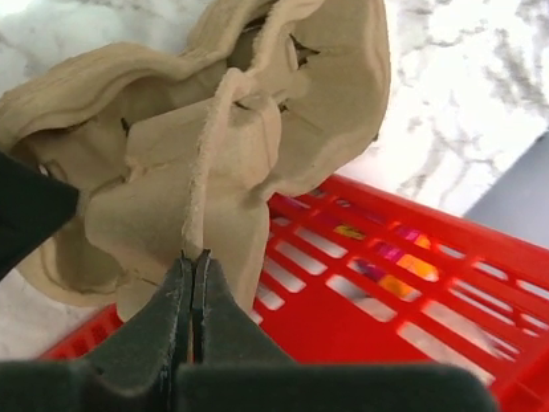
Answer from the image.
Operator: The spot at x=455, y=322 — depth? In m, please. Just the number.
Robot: 0.236
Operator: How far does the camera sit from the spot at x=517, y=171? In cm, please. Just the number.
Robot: 60.2
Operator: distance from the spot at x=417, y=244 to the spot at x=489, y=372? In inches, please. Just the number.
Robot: 3.3
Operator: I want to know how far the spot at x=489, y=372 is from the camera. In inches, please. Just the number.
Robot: 8.0
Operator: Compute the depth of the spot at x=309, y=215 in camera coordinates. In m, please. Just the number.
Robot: 0.328
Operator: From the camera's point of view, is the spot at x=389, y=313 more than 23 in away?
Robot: No
